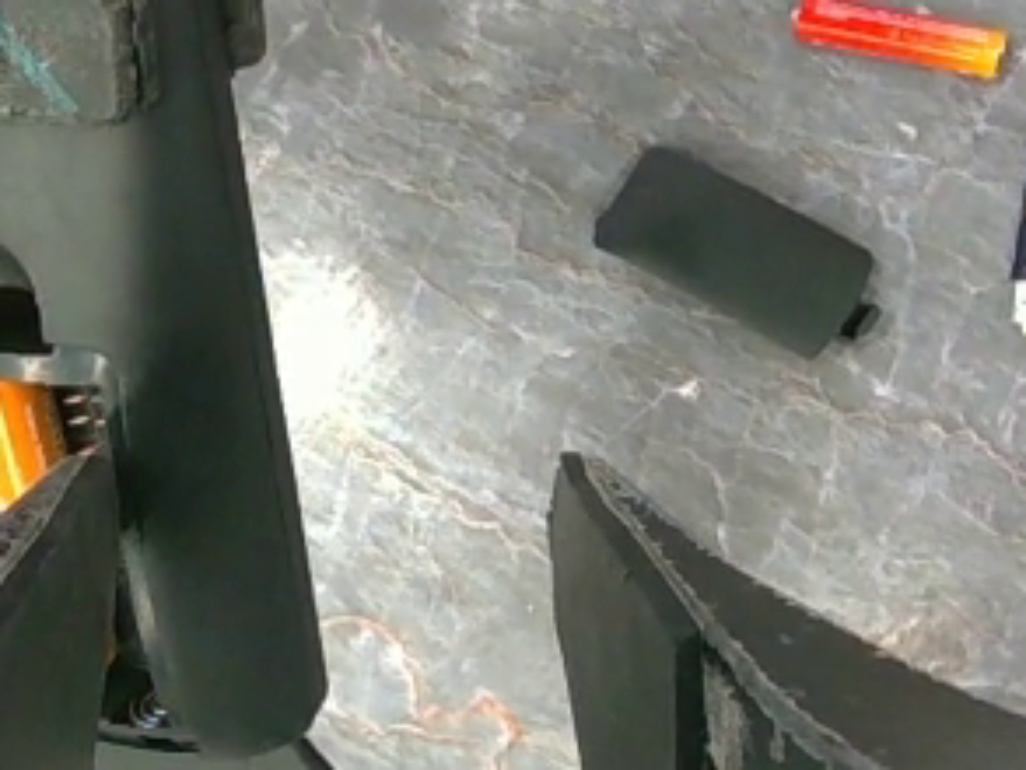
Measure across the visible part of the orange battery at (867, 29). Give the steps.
True size ~ 4.3 cm
Edge pixels: (795, 15), (1001, 56)
Size in pixels = sqrt((1001 - 795)**2 + (56 - 15)**2) = 210 px
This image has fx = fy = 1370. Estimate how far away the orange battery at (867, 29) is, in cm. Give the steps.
Depth = focal length * true size / size in pixels = 1370 * 4.3 / 210 = 28.1 cm
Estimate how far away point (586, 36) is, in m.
0.318
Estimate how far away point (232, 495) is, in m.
0.156
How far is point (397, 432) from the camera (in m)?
0.327
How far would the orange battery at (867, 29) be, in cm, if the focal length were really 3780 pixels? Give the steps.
Depth = focal length * true size / size in pixels = 3780 * 4.3 / 210 = 77.4 cm
